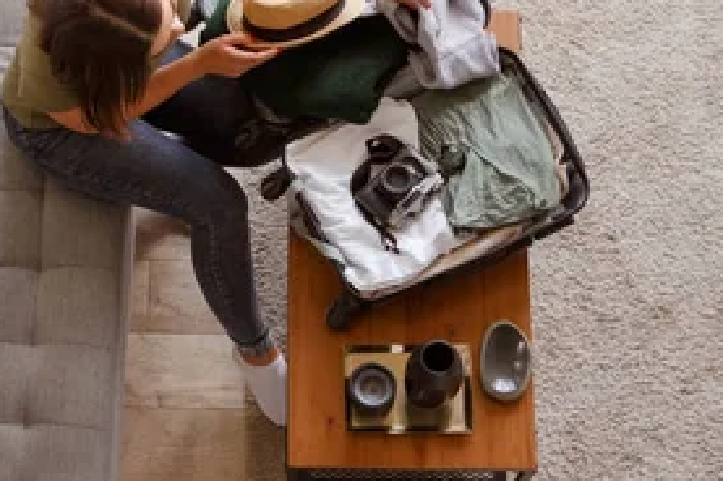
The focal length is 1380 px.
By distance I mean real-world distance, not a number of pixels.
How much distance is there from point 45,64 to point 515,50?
820 mm

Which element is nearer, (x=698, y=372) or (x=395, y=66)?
(x=395, y=66)

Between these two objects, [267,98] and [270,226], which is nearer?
[267,98]

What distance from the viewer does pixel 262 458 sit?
2712 millimetres

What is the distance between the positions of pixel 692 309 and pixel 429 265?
80 cm

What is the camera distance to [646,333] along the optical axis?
2.82m

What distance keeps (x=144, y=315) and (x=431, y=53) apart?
862mm

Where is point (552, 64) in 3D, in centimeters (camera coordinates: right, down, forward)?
(40, -37, 296)

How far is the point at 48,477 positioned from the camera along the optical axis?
220cm

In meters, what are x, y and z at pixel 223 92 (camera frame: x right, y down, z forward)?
(-0.24, -0.26, 2.40)

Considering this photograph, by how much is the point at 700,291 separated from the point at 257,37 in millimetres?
1132

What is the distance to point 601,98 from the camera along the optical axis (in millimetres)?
2940

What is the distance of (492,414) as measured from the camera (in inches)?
90.2

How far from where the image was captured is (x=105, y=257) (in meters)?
2.32

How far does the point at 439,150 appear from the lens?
233 cm

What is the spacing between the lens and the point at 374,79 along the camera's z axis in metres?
2.29

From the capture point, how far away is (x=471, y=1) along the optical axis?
2359 mm

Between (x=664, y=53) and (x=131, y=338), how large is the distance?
4.17 ft

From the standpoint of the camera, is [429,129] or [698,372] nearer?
[429,129]

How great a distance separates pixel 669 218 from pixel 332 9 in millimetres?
994

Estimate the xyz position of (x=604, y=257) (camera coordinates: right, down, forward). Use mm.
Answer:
(489, 33, 2858)
